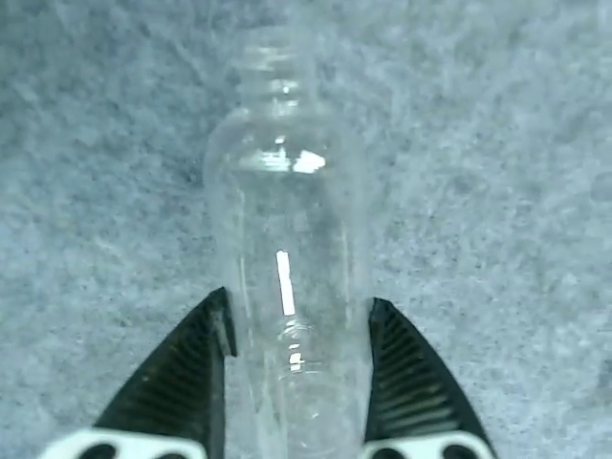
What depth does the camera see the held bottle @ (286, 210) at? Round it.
I'd estimate 12 cm.
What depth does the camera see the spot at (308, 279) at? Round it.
I'd estimate 13 cm.
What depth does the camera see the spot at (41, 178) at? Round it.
I'd estimate 13 cm.
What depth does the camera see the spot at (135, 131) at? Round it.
I'd estimate 12 cm.
